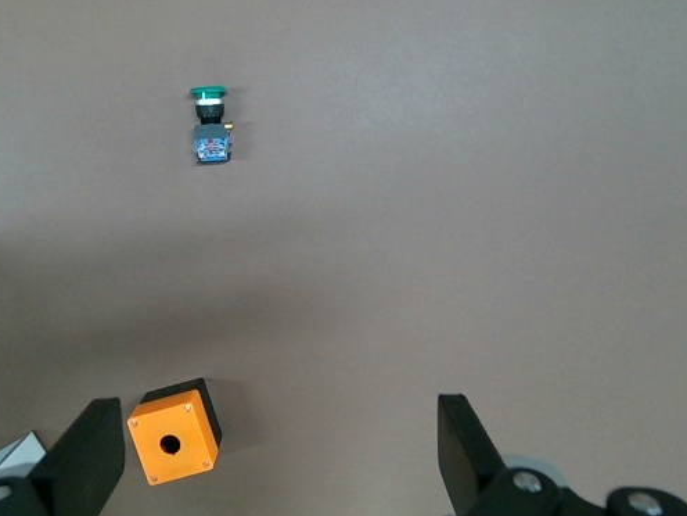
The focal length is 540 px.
Question: If the end effector travels 20 cm straight along where it's pointed, does it stop short of the orange box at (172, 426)?
Answer: Yes.

Question: Gripper-to-orange box alignment offset, please. Measure in cm. No need to be exact.
Answer: Left 14 cm, down 21 cm.

